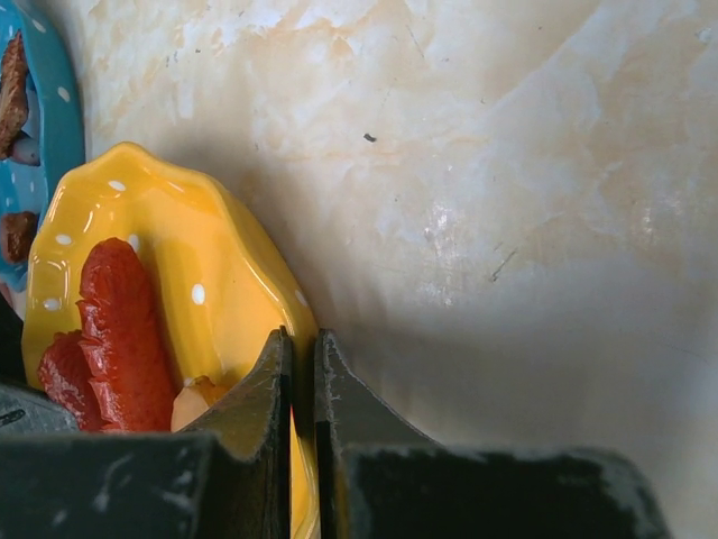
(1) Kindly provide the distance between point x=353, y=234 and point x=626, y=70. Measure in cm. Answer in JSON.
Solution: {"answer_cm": 7.7}
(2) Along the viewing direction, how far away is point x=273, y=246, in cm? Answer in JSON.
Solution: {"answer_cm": 15.7}
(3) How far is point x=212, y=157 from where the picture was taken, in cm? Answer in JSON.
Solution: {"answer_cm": 18.8}
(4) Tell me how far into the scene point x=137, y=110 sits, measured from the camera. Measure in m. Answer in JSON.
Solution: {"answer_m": 0.226}
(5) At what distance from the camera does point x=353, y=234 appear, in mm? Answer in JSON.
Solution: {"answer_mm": 145}
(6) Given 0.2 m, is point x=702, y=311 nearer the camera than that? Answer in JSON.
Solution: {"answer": true}
